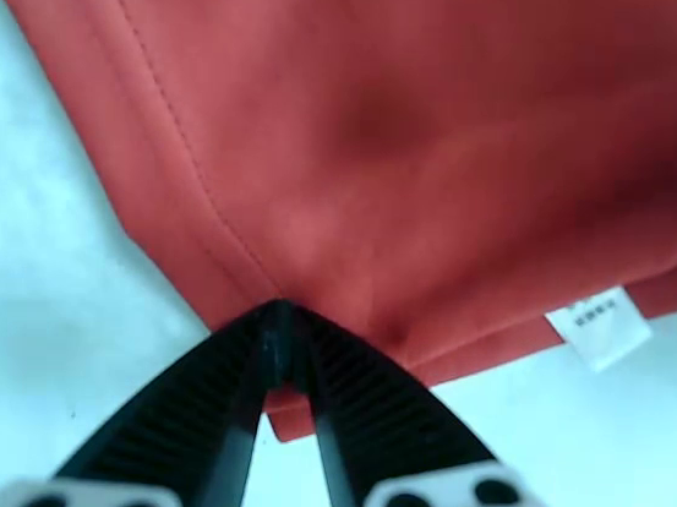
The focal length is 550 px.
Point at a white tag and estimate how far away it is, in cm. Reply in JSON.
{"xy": [601, 326], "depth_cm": 12.4}
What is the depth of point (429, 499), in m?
0.073
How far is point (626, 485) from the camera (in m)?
0.134
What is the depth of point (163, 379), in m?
0.102
